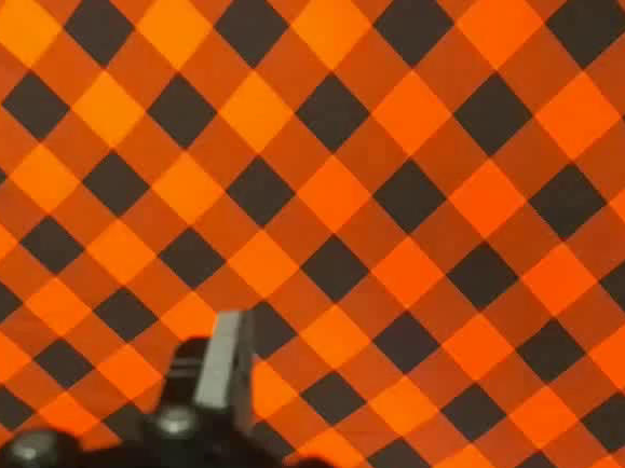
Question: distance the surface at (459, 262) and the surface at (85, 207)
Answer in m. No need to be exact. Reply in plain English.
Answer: Approximately 0.29 metres.

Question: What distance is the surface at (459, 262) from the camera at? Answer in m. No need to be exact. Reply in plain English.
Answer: I'd estimate 0.57 metres.

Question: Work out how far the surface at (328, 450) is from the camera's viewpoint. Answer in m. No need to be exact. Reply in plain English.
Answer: Somewhere near 0.66 metres.

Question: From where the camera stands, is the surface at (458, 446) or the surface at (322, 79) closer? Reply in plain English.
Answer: That would be the surface at (322, 79).

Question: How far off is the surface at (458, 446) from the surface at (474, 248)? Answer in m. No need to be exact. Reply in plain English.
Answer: approx 0.18 metres

